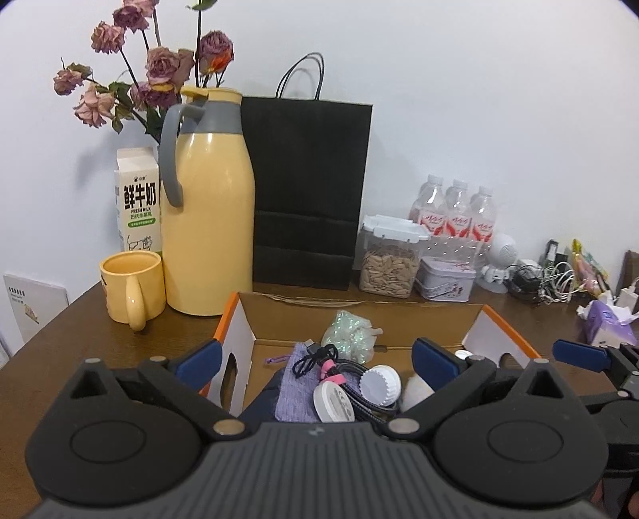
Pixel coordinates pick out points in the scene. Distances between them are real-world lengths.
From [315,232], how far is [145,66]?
0.397 metres

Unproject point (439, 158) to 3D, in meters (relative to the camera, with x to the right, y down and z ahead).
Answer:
(0.259, -0.232, 0.569)

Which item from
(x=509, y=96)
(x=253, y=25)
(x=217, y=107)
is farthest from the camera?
(x=509, y=96)

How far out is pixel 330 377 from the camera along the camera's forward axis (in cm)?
23.1

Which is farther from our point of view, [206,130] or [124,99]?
[124,99]

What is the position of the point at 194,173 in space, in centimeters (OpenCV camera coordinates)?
(-15.1, -11.5, 33.2)

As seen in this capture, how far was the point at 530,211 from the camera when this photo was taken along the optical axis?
60.6cm

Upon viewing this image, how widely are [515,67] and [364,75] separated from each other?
1.297ft

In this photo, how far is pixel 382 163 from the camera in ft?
1.890

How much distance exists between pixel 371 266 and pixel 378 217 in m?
0.118

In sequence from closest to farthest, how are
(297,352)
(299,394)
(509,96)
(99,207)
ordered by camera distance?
(299,394), (297,352), (509,96), (99,207)

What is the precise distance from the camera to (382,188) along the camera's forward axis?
23.42 inches

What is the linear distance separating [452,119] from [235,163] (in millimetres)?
470

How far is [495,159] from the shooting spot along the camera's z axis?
0.564 m

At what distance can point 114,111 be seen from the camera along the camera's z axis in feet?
1.196

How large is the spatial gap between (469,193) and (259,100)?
47.9cm

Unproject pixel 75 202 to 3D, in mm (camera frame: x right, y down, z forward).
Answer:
(-637, -170, 579)

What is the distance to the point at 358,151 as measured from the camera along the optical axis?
455mm

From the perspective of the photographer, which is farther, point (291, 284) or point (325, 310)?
point (291, 284)

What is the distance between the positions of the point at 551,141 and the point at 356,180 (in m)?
0.569

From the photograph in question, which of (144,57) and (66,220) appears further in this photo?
(66,220)

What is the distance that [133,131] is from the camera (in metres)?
0.531

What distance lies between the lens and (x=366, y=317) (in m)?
0.353
